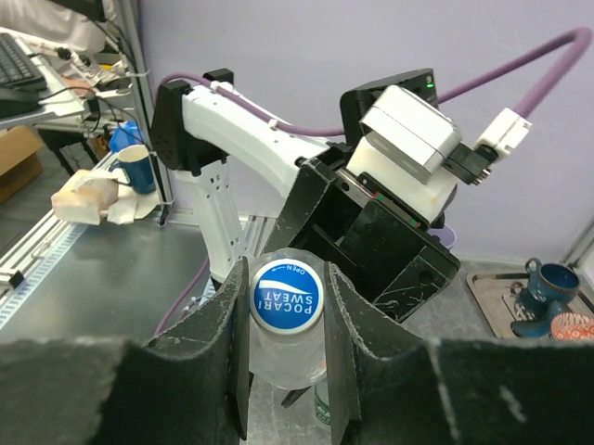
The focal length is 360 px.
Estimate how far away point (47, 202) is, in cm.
221.9
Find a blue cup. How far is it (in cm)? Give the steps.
Pixel: (133, 161)
Edge pixels: (126, 147), (134, 191)
Size in the image = sqrt((134 - 126)^2 + (191 - 147)^2) = 45 px
True size ≈ 11.5 cm
Depth = focal length * true size / size in the image = 360 * 11.5 / 45 = 92.0 cm
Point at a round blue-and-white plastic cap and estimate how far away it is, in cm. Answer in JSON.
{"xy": [302, 286], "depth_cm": 11.7}
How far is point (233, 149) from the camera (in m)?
0.40
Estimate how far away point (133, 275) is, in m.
0.77
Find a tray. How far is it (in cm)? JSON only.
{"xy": [496, 291], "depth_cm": 78.4}
